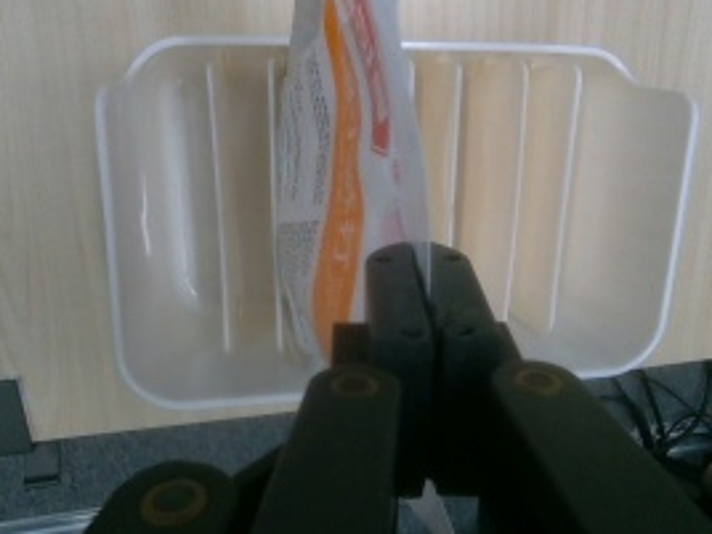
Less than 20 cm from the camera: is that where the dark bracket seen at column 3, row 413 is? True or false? false
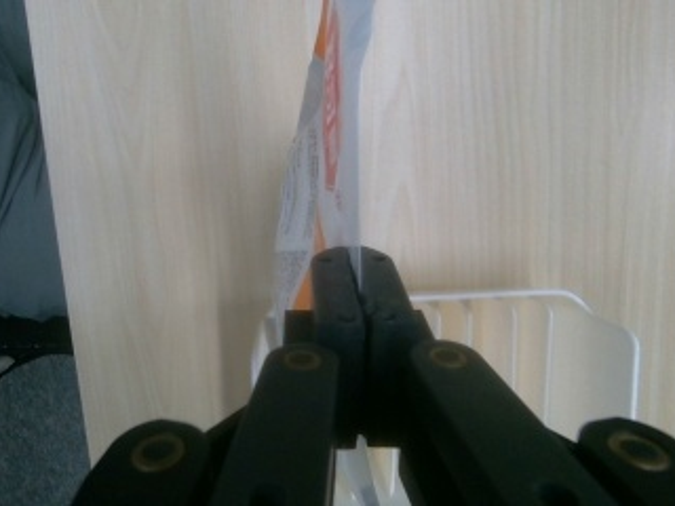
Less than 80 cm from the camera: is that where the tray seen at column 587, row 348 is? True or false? true
